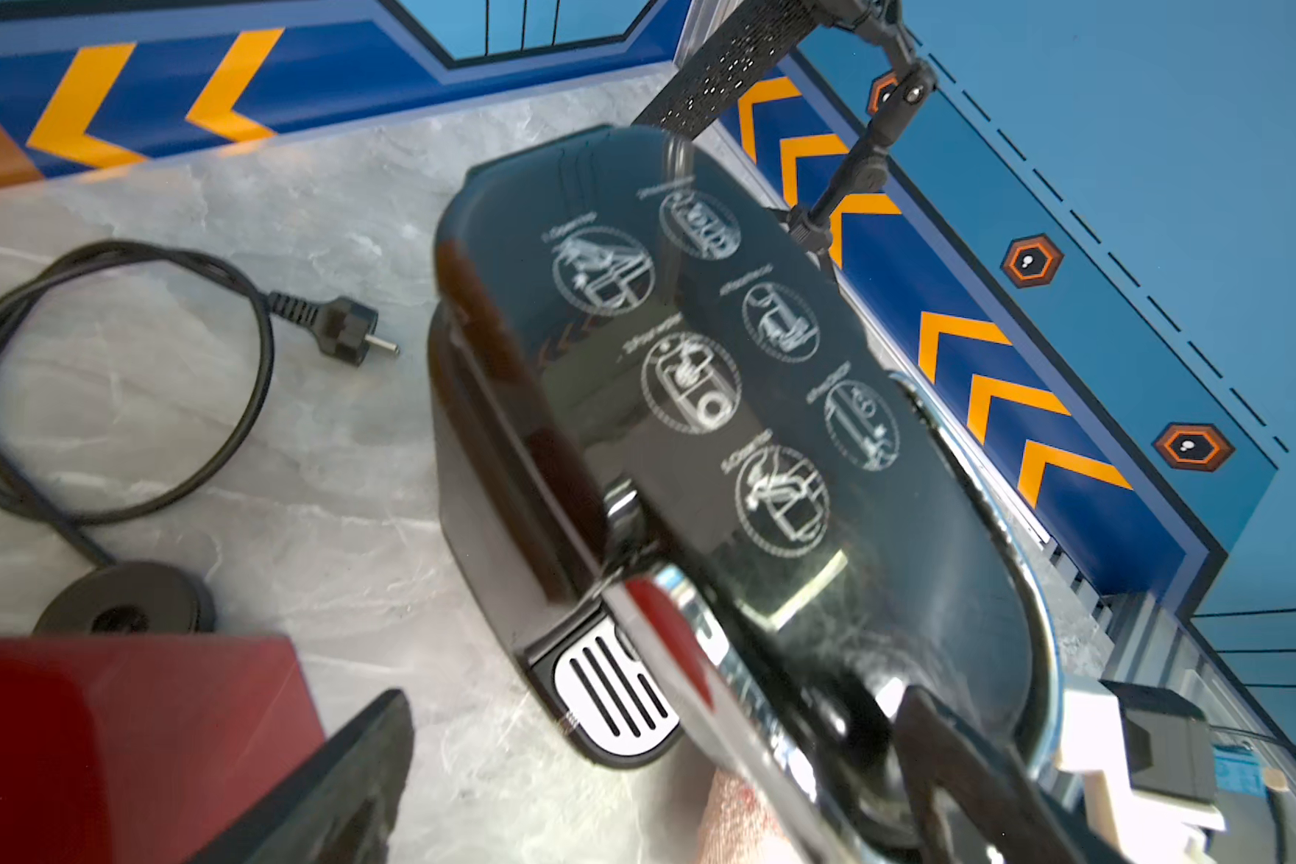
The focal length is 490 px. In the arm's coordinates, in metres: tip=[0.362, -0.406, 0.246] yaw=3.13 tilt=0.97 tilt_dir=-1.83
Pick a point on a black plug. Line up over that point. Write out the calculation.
Black plug: pixel (341, 323)
Going straight down, the gripper lands at: (526, 703)
Offset right in the picture ≈ -0.136 m
Offset up in the picture ≈ 0.196 m
Picture right, in the arm's axes = (cos(yaw), sin(yaw)) = (cos(3.13), sin(3.13)) = (-1.000, 0.012)
Picture up, in the arm's axes = (-sin(yaw), cos(yaw)) = (-0.012, -1.000)
Move = offset right · picture right + offset up · picture up = -0.136 · (-1.000, 0.012) + 0.196 · (-0.012, -1.000) = (0.134, -0.198) m
Target = tip + move = (0.362, -0.406) + (0.134, -0.198) = (0.496, -0.604) m
Distance to move = √(0.134² + (-0.198)²) = 0.239 m
Lined up to begin with (within 0.02 m)? 0.239 ≥ 0.02, so no
